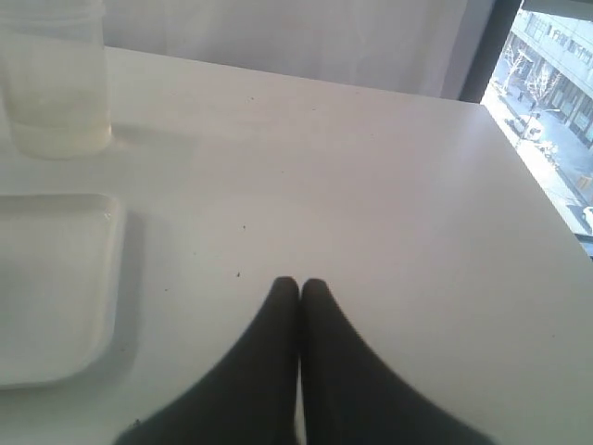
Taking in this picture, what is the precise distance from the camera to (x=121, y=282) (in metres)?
0.332

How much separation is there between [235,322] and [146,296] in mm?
67

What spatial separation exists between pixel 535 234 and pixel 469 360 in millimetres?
194

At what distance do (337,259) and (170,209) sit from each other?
0.155m

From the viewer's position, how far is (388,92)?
2.389 ft

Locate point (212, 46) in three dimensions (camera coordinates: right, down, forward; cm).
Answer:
(-13.6, -25.4, 75.3)

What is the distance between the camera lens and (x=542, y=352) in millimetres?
324

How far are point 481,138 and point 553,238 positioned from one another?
0.215 m

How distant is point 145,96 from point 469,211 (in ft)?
1.389

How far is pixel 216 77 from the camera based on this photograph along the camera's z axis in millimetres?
689

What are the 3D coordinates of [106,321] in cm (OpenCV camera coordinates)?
(-12.4, 7.8, 30.1)

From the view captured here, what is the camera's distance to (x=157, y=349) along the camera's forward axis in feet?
0.946

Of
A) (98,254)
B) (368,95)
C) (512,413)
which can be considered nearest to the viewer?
(512,413)

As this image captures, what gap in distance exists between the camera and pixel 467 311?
0.349 metres

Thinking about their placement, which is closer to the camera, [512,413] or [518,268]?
[512,413]

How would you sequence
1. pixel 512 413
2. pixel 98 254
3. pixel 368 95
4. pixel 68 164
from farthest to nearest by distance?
pixel 368 95 → pixel 68 164 → pixel 98 254 → pixel 512 413

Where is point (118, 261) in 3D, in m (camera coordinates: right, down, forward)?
(-0.134, 0.046, 0.347)

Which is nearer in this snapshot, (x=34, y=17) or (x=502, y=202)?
(x=34, y=17)

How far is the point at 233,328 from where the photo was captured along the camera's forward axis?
308 mm

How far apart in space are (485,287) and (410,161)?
0.205 m

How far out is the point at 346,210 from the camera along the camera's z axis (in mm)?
441

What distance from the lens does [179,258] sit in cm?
36.0

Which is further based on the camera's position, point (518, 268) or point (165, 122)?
point (165, 122)
